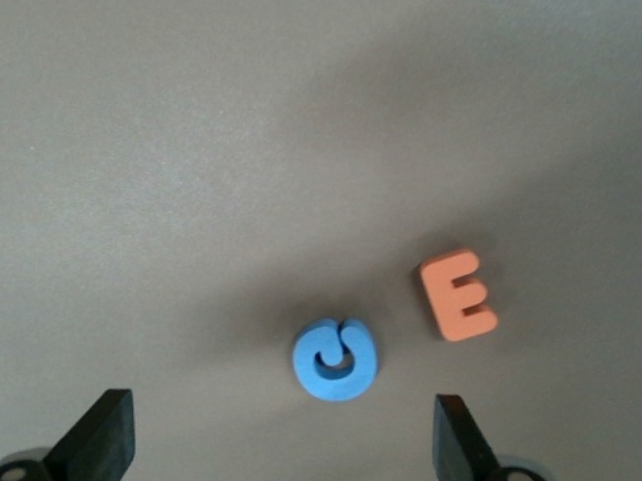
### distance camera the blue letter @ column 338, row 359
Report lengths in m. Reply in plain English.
From the look of it, the blue letter @ column 338, row 359 is 0.198 m from the camera.

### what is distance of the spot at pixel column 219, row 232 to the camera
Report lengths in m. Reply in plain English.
The depth of the spot at pixel column 219, row 232 is 0.197 m.

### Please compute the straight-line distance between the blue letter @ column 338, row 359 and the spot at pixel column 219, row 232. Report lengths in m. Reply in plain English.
The distance separating the blue letter @ column 338, row 359 and the spot at pixel column 219, row 232 is roughly 0.067 m.

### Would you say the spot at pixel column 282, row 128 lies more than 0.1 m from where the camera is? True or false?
true

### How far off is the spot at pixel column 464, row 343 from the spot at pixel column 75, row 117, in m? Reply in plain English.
The real-world distance between the spot at pixel column 75, row 117 and the spot at pixel column 464, row 343 is approximately 0.173 m.

